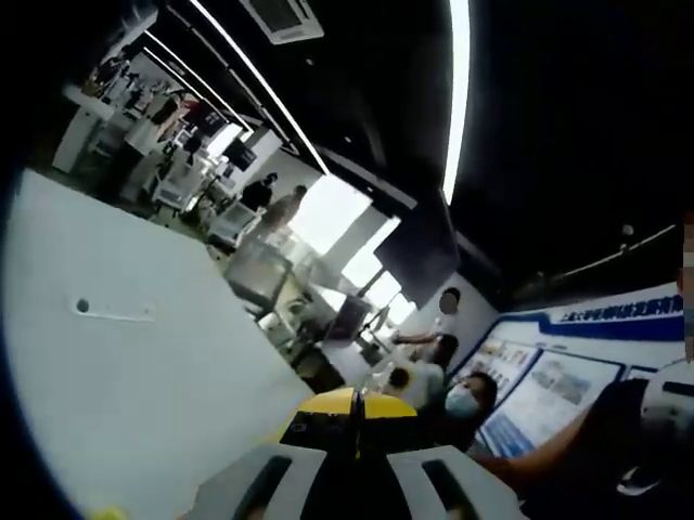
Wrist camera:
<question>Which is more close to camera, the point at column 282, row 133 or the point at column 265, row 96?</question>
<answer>The point at column 265, row 96 is nearer.</answer>
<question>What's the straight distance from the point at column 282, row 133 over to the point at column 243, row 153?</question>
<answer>Best guess: 2.78 m.</answer>
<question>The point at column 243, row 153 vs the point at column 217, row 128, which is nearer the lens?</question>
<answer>The nearer one is the point at column 217, row 128.</answer>
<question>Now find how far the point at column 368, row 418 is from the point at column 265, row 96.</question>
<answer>Roughly 5.72 m in a straight line.</answer>
